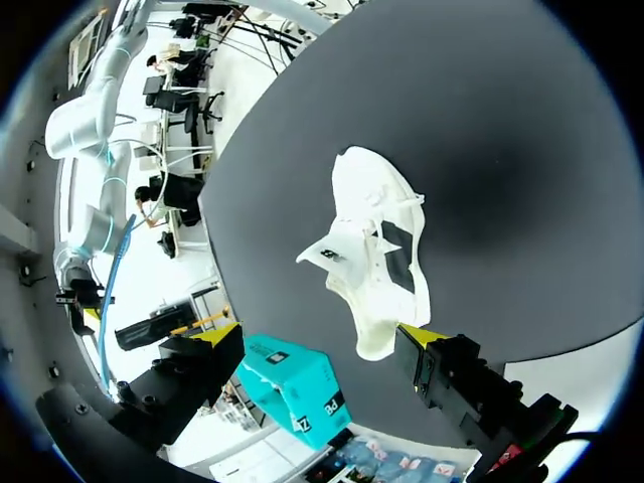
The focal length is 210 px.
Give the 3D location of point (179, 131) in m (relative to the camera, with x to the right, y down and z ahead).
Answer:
(-2.473, -2.042, 2.731)

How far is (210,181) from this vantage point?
30.55 inches

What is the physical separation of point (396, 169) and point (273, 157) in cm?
29.9

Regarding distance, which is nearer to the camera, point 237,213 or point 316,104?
point 316,104

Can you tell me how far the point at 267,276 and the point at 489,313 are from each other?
539 mm

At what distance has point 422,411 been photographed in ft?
1.030

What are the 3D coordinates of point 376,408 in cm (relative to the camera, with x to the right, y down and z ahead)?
(14.3, 40.5, 40.7)

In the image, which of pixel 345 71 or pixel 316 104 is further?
pixel 316 104

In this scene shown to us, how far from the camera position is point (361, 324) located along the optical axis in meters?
0.270

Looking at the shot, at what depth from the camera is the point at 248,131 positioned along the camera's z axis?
0.509 metres

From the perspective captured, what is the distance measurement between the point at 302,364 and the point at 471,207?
47.6 centimetres

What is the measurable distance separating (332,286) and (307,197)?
215mm

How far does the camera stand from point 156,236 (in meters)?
2.348

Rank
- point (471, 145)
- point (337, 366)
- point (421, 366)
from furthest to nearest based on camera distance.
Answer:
point (337, 366) → point (471, 145) → point (421, 366)

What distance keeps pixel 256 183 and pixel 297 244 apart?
0.212 metres

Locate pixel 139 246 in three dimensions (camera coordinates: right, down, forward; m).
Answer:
(-2.497, -0.013, 2.156)

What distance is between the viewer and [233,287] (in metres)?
0.820

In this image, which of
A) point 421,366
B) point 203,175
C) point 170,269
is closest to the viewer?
point 421,366

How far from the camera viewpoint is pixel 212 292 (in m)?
2.865

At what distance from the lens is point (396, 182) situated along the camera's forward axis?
0.808 ft

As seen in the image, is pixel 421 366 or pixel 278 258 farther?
pixel 278 258

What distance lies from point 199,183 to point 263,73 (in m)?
1.424

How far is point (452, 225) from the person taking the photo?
0.239 m
